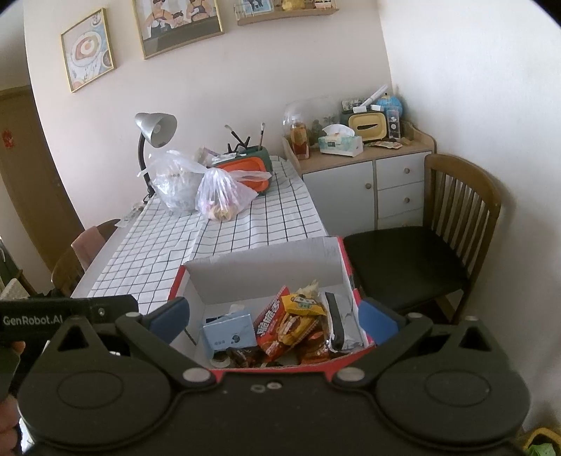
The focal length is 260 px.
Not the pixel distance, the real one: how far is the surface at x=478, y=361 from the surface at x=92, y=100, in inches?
The distance from the surface at x=478, y=361 to the surface at x=92, y=100 is 57.9 in.
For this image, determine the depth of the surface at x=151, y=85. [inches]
The distance between the camera and the surface at x=151, y=85 comes out to 37.2 in.
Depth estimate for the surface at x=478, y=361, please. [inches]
The camera is separated from the surface at x=478, y=361 by 1.9 in.
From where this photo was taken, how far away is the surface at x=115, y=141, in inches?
The surface at x=115, y=141 appears at a camera distance of 41.2 in.
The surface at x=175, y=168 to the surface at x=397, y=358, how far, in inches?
Taking depth into account, the surface at x=175, y=168 and the surface at x=397, y=358 are 35.7 in apart.
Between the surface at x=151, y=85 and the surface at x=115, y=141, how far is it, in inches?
The distance separating the surface at x=115, y=141 and the surface at x=151, y=85 is roughly 12.9 in.
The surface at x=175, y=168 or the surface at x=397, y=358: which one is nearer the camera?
Out of the surface at x=175, y=168 and the surface at x=397, y=358, closest to the camera is the surface at x=397, y=358.
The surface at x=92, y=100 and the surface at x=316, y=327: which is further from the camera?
Between the surface at x=92, y=100 and the surface at x=316, y=327, the object deeper in the scene is the surface at x=92, y=100.
